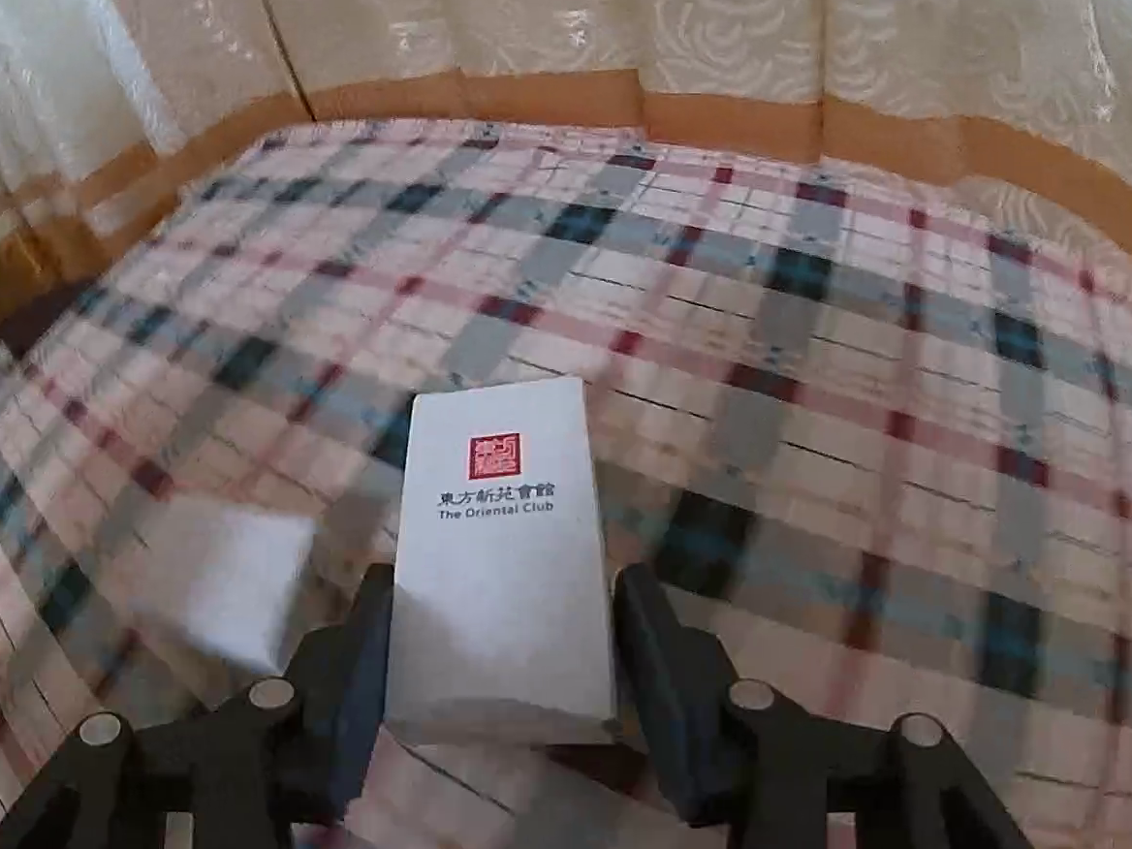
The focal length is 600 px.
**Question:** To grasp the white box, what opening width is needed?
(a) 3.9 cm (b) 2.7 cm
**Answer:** (a)

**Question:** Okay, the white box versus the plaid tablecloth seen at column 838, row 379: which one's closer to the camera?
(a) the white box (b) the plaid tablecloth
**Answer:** (a)

